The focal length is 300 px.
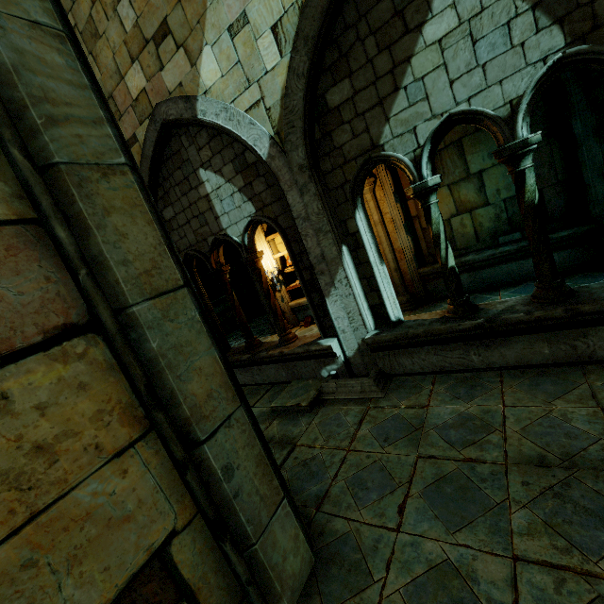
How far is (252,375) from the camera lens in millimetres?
6457

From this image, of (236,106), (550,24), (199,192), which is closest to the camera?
(550,24)

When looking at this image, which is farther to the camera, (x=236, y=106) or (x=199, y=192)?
(x=199, y=192)

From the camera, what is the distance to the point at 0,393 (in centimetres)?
138

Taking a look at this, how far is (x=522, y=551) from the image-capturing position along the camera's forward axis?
80.1 inches

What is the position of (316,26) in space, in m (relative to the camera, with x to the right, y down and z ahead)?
(0.18, -3.33, 3.65)

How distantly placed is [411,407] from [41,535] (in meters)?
3.65

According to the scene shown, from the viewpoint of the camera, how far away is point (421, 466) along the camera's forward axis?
3035mm

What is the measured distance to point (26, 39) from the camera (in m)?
1.63

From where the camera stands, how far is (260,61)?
13.8ft

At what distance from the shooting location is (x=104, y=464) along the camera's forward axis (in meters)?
1.63

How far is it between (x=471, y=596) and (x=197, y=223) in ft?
20.3

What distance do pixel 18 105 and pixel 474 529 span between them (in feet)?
13.1

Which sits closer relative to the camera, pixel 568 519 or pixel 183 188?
pixel 568 519

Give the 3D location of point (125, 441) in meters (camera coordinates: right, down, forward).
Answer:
(-1.01, 0.80, 1.74)

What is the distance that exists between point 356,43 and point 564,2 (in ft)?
6.49

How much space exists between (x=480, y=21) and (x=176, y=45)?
4330mm

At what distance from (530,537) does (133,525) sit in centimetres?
259

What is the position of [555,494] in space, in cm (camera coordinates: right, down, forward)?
(192, 146, 229)

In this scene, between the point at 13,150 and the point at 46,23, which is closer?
the point at 13,150

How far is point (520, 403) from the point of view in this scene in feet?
10.8

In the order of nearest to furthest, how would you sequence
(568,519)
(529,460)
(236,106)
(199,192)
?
1. (568,519)
2. (529,460)
3. (236,106)
4. (199,192)

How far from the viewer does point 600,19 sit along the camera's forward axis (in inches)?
105
